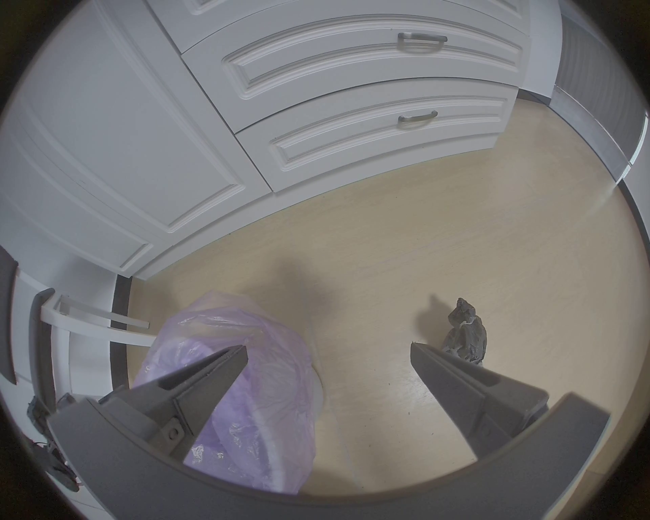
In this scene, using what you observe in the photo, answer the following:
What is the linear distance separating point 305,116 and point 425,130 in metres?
0.307

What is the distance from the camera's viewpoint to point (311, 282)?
1.337 feet

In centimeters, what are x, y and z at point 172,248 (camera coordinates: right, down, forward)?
(-54.2, -4.1, 50.3)

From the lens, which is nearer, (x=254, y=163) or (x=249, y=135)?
(x=249, y=135)

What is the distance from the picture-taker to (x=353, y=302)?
1.204 ft

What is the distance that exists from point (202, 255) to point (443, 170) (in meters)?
0.841

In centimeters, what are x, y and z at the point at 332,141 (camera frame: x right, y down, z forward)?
(1.7, -26.4, 34.6)

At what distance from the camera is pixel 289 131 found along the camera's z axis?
30.2 centimetres

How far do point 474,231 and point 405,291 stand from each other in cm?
24.3

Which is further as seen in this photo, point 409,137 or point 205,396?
point 409,137

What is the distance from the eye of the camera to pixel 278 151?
0.339 metres

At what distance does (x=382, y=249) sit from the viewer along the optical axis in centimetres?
39.5

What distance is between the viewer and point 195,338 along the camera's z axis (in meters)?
0.140

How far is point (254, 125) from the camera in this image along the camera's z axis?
27.0cm

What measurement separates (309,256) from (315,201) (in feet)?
0.571

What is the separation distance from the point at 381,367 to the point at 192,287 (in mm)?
606

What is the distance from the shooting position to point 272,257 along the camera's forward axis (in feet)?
1.520

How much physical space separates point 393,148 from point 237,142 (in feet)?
1.221

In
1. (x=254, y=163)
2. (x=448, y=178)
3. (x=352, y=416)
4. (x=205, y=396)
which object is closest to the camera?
(x=205, y=396)

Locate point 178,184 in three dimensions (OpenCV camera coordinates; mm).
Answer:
(-343, -178, 318)

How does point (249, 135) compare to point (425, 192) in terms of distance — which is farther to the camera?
point (425, 192)

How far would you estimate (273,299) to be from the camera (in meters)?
0.415

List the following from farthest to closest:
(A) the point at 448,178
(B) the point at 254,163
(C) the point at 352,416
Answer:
(A) the point at 448,178 → (B) the point at 254,163 → (C) the point at 352,416
